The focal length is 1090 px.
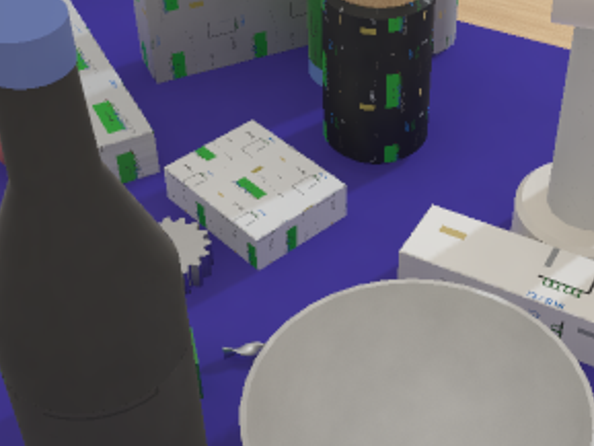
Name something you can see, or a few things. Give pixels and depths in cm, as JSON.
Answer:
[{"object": "bowl", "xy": [418, 432], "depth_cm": 58.4}]

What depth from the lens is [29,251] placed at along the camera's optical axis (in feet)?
1.264

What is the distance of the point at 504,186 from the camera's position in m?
0.735

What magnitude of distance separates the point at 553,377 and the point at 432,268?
11.5cm

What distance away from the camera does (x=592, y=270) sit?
2.047 feet

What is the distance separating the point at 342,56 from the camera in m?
0.699

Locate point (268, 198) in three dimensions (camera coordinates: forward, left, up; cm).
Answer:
(69.2, 1.8, 1.6)

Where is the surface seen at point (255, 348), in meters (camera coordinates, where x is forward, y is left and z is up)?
(0.630, 0.023, -0.072)

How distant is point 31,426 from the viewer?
439mm

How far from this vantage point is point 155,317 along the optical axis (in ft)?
1.336

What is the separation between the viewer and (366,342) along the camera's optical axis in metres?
0.587

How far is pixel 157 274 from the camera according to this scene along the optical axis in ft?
1.339
